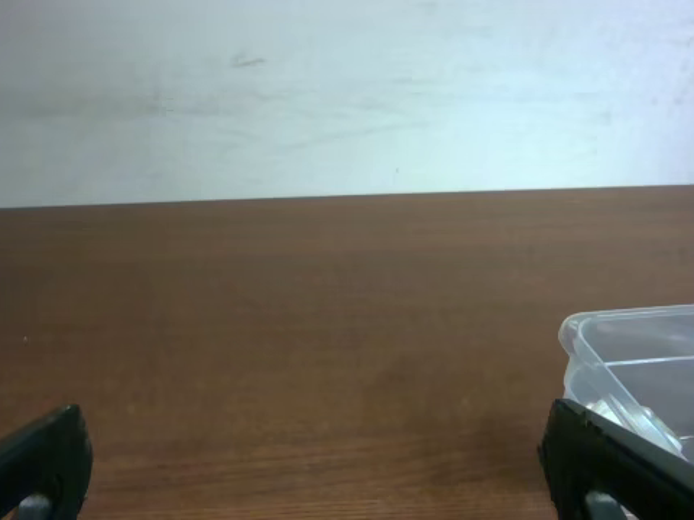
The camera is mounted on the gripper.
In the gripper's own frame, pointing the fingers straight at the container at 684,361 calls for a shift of 0.203 m right and 0.093 m down.
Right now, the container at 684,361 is 0.263 m from the gripper tips.
